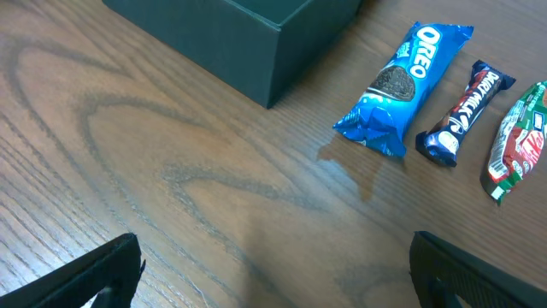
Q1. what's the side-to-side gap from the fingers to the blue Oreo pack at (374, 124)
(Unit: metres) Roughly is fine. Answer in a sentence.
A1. Measured left/right from the fingertips, the blue Oreo pack at (374, 124) sits 0.08 metres right.

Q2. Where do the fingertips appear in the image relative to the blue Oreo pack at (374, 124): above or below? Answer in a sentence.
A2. The fingertips appear below the blue Oreo pack at (374, 124) in the image.

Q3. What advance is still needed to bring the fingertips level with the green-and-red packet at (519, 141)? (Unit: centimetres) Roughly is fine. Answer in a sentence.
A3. Along the gripper's pointing direction, the green-and-red packet at (519, 141) lies ahead of the fingertips by 13 centimetres.

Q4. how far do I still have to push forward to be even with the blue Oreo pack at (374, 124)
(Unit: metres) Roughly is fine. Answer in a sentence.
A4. Moving straight along its axis, the tool tip reaches the level of the blue Oreo pack at (374, 124) after 0.12 metres.

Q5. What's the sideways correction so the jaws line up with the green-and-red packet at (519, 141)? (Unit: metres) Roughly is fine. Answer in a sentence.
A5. Taken left-right from the claw, the green-and-red packet at (519, 141) is located 0.19 metres right.

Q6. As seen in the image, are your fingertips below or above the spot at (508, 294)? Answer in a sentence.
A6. The fingertips appear above the spot at (508, 294) in the image.

